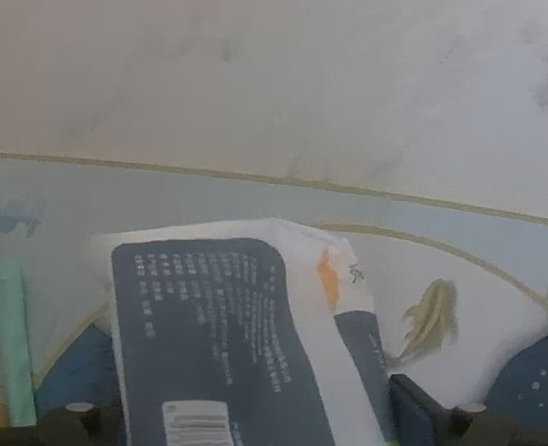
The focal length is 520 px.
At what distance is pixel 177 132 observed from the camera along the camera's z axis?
0.259m

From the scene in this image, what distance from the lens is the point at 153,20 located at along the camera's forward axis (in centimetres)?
32.6

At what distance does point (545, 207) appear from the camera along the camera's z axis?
0.224m

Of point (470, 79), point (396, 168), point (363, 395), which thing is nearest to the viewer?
point (363, 395)

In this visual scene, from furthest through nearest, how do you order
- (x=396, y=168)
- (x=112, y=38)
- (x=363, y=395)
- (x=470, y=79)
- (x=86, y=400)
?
1. (x=112, y=38)
2. (x=470, y=79)
3. (x=396, y=168)
4. (x=86, y=400)
5. (x=363, y=395)

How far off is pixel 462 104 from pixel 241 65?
0.405ft

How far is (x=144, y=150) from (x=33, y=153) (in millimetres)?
64

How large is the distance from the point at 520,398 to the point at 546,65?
217mm

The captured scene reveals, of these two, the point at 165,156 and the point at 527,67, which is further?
the point at 527,67

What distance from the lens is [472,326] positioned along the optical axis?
190 millimetres

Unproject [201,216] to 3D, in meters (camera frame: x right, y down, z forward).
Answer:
(-0.031, -0.003, 0.227)

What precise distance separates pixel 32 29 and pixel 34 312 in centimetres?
23.6

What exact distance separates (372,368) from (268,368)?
0.030 meters

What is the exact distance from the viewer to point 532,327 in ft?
0.618

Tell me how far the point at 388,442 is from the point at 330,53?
232 mm

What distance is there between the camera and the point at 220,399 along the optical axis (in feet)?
0.372

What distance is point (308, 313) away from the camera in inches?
5.52

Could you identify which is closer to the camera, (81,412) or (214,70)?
(81,412)

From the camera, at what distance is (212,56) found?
0.975 ft

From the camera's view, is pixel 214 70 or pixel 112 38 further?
pixel 112 38

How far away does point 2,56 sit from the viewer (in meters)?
0.321

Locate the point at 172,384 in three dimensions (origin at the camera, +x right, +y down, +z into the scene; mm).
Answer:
(-23, 36, 113)

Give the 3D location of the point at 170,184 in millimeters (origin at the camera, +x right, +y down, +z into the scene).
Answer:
(-48, -18, 239)
